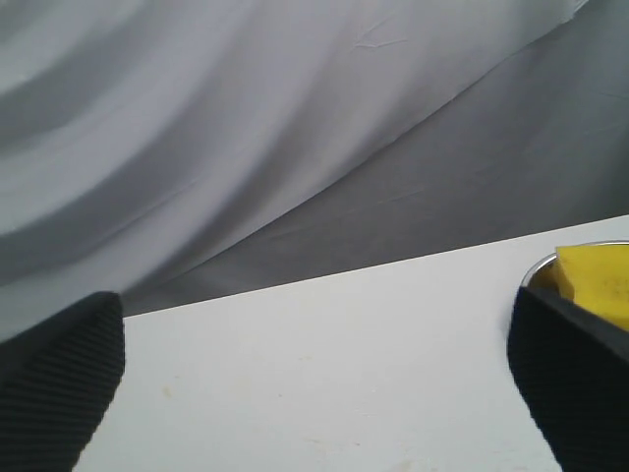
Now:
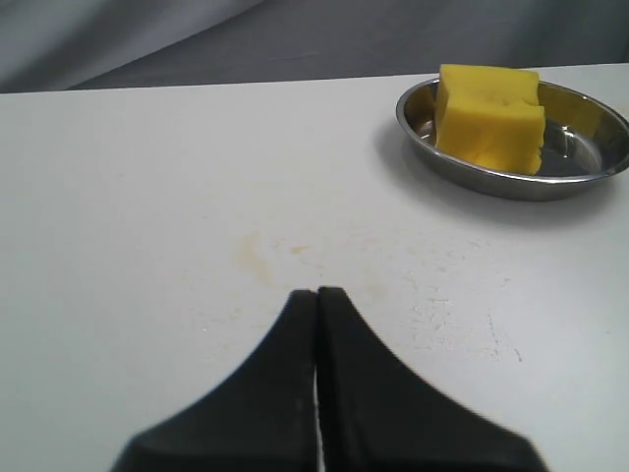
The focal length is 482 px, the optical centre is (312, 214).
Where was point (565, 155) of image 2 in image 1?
out of view
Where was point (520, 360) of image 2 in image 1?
out of view
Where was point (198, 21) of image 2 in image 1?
[313, 184]
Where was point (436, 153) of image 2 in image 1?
hidden
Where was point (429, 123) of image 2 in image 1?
hidden
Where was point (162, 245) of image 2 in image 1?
out of view
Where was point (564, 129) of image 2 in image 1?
out of view
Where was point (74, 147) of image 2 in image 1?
[239, 364]
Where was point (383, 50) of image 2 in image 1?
[488, 175]
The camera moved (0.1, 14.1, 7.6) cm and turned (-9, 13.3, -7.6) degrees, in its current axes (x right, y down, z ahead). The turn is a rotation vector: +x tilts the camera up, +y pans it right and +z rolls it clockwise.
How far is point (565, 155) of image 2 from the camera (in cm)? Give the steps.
Same point in image 1: out of view, so can't triangulate
Estimated depth ≈ 51.7 cm
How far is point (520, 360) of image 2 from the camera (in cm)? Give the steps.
Same point in image 1: out of view, so can't triangulate
Estimated depth ≈ 31.2 cm
